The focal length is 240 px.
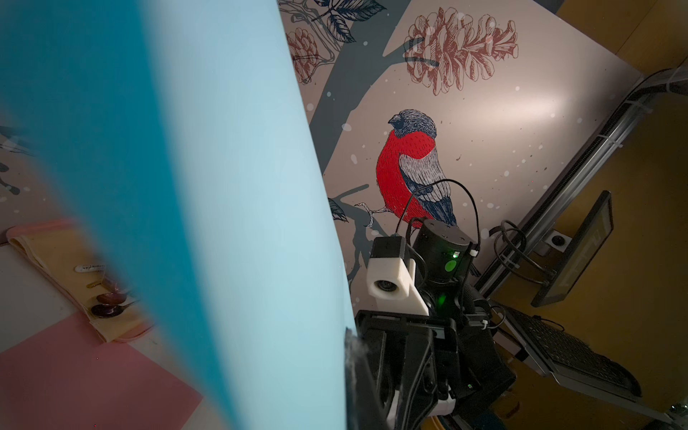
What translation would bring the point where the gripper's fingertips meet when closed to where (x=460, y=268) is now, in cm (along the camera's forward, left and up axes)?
(19.3, -14.1, -1.5)

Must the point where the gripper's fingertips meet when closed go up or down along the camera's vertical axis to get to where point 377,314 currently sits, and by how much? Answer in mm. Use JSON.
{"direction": "down", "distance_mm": 51}

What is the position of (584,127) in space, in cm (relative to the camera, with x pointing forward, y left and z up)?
(53.9, -54.2, 17.3)

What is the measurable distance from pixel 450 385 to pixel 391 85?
55.5cm

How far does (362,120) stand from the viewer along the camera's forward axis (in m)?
0.603

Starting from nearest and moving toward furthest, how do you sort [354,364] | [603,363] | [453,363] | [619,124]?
[354,364], [453,363], [619,124], [603,363]

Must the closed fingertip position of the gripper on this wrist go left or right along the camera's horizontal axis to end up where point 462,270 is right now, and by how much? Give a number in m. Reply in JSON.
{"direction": "right", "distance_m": 0.143}

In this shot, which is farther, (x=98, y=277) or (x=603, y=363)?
(x=603, y=363)

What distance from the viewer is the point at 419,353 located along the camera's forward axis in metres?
0.212

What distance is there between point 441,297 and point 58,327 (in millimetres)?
667

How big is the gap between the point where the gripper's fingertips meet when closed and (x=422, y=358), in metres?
0.151

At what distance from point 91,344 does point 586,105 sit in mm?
1100

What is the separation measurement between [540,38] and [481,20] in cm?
12.7

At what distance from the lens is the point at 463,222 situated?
0.633 m

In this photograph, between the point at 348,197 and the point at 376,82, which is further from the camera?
the point at 348,197

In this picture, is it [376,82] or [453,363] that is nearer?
[453,363]

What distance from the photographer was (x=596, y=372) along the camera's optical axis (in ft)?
1.743

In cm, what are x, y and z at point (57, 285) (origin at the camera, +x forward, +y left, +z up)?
(48.8, 57.8, -14.4)

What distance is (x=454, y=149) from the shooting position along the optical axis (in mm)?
591

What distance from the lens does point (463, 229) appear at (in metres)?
0.637

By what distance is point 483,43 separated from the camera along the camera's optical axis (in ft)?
1.730

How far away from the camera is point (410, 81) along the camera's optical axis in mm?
566

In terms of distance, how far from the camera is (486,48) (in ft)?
1.736

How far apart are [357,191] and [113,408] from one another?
60.0 cm

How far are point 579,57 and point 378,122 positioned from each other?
0.431 m

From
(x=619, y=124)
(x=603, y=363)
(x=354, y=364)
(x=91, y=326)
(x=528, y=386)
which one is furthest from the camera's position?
(x=528, y=386)

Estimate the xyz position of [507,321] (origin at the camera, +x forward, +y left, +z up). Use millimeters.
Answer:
(543, -372, -235)
